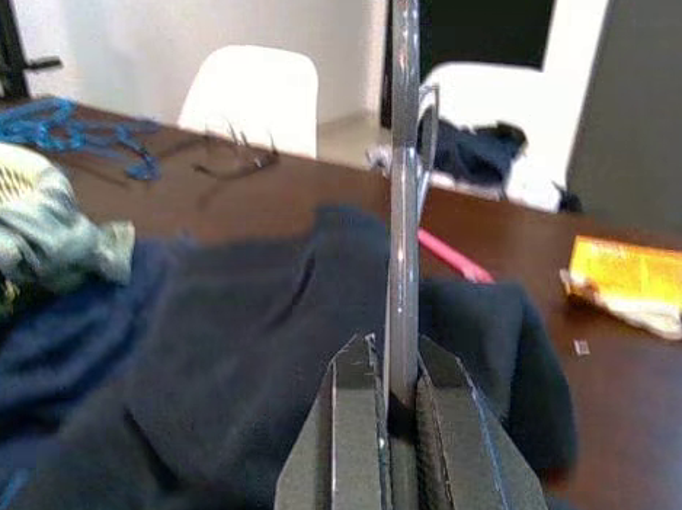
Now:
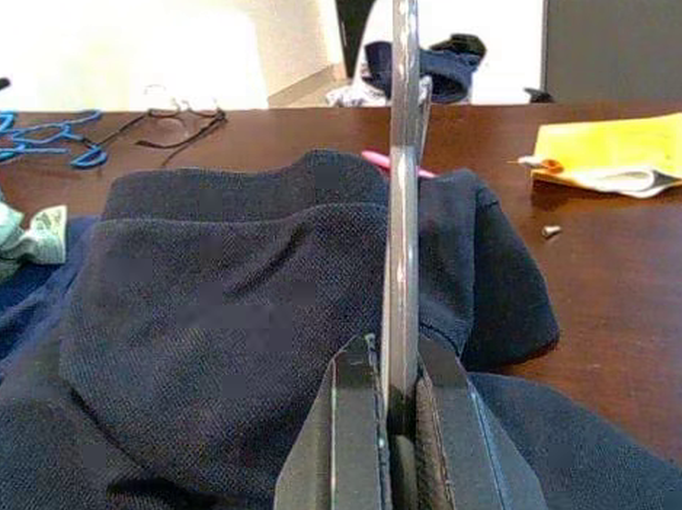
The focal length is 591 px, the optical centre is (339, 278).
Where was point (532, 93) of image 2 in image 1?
[564, 194]
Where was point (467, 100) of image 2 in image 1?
[505, 191]
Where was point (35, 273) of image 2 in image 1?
[99, 289]
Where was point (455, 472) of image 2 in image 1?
on the gripper
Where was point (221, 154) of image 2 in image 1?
[271, 196]
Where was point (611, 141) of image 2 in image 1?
[644, 273]
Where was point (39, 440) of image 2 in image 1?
[144, 485]
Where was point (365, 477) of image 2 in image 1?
on the gripper
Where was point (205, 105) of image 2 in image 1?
[260, 140]
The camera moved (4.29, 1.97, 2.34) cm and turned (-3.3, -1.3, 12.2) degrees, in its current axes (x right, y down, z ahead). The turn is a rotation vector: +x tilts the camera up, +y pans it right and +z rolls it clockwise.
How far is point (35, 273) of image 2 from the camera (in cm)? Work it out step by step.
Match in image 1: (99, 289)
Lens distortion: small
Corrected for the turn = (99, 289) rotated by (3.3, 1.3, -12.2) degrees = (119, 304)
Shift in x = 119 - 35 = 84 px
Pixels from centre = 119 - 339 = -220 px
Depth = (focal length * move right - pixels from centre * move ahead) / shift = (591 * 4.29 - (-220) * 2.34) / 84 = (2535.39 - (-514.8)) / 84 = 3050.19 / 84 = 36.3 cm
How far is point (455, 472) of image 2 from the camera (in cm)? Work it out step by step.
Match in image 1: it moves with the camera, so can't triangulate
Depth ~ 7.1 cm
